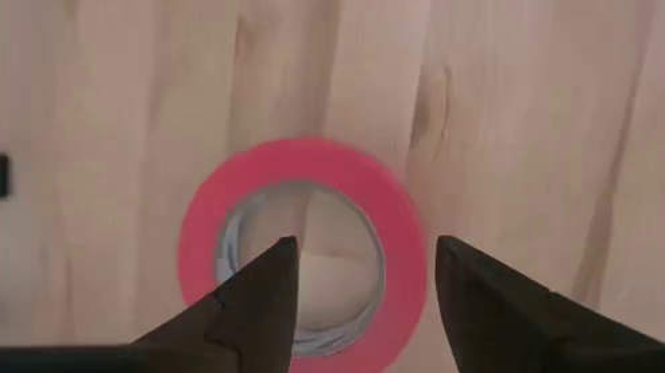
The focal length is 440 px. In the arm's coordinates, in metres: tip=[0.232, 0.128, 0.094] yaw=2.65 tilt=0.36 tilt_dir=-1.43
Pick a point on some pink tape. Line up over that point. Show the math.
Pink tape: pixel (304, 159)
Where the gripper would land: (395, 210)
Error right in the image ≈ -0.040 m
Error up in the image ≈ 0.023 m
Image right, in the arm's axes = (cos(yaw), sin(yaw)) = (cos(2.65), sin(2.65)) = (-0.882, 0.472)
Image up, in the arm's axes = (-sin(yaw), cos(yaw)) = (-0.472, -0.882)
Move = error right * image right + error up * image up = -0.040 * (-0.882, 0.472) + 0.023 * (-0.472, -0.882) = (0.024, -0.039) m
New position = tip + move = (0.232, 0.128) + (0.024, -0.039) = (0.256, 0.089) m
Distance to move = sqrt(0.024^2 + (-0.039)^2) = 0.046 m
Already lined up (within 0.02 m)? 0.046 >= 0.02, so no
